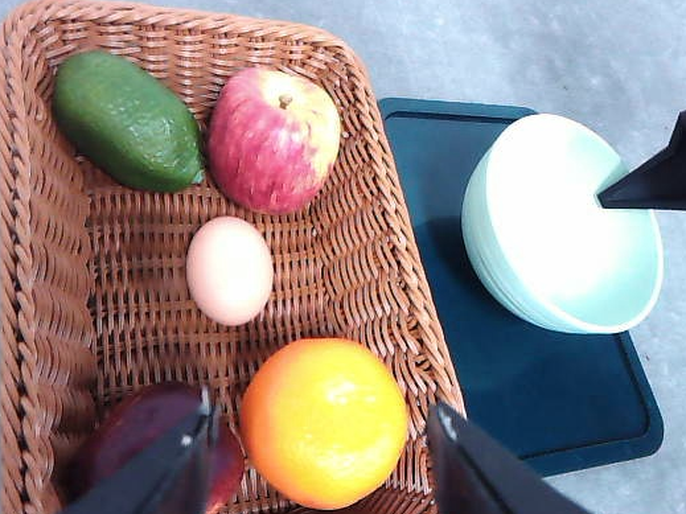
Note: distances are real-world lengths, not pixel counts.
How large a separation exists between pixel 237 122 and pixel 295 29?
91 millimetres

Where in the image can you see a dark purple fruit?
[147, 440]

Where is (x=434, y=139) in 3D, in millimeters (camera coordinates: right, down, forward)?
(67, -87, 448)

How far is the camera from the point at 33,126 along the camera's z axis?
284mm

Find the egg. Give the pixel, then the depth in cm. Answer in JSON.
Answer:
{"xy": [230, 270], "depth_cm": 29.5}

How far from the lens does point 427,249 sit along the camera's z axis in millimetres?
404

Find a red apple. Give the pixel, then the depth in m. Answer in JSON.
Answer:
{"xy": [275, 139], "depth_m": 0.302}

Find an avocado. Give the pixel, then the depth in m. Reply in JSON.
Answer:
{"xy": [128, 120], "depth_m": 0.296}

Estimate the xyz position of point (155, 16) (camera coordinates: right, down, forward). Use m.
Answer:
(-0.101, -0.129, 0.327)

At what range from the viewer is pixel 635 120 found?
0.548 m

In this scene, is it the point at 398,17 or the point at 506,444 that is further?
the point at 398,17

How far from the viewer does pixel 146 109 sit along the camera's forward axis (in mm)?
300

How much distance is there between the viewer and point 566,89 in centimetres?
53.3

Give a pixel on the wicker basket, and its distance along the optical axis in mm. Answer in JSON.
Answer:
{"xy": [16, 292], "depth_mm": 241}

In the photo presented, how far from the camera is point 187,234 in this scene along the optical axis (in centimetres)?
33.7

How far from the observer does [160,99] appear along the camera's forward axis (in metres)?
0.305

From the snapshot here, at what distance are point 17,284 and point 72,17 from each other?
0.149 metres

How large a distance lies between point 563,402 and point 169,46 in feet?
1.058

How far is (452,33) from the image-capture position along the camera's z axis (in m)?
0.512

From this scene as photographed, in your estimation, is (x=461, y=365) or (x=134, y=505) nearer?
(x=134, y=505)

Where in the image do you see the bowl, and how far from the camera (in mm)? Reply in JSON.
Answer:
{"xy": [557, 234], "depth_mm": 417}

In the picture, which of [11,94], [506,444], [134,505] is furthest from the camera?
[506,444]

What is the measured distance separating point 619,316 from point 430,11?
30.1 cm
